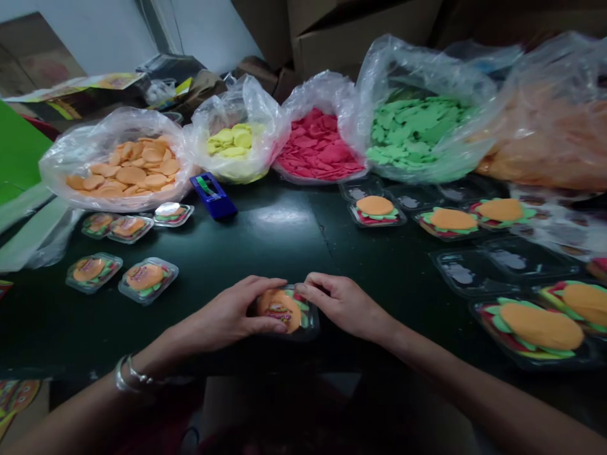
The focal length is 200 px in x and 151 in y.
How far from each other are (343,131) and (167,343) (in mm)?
614

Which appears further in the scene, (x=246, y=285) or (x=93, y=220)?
(x=93, y=220)

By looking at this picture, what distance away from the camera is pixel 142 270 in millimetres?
268

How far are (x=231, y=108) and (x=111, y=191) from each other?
1.590 ft

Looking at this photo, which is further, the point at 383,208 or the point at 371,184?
the point at 371,184

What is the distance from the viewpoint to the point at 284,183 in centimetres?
52.7

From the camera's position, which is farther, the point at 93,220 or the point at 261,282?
the point at 93,220

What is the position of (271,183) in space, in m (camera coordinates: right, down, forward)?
(-0.087, -0.157, 0.532)

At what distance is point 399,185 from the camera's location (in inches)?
19.49

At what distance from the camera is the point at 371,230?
41.7cm

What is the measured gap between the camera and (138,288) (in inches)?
10.23

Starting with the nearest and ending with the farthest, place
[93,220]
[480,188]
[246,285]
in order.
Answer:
1. [246,285]
2. [93,220]
3. [480,188]

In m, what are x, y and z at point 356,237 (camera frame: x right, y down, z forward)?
(0.092, 0.024, 0.409)

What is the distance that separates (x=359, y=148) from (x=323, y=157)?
82 mm

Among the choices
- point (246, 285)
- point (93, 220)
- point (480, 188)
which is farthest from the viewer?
point (480, 188)

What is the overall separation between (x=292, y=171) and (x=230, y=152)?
0.219m

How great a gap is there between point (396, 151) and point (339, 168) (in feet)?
0.406

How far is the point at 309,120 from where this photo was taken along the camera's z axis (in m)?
0.623

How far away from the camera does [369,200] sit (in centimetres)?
43.2

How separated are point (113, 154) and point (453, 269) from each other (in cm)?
88.3

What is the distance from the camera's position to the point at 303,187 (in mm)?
510

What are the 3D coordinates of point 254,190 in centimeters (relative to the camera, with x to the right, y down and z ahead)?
(-13.5, -13.3, 52.5)

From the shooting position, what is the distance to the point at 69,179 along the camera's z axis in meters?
0.375
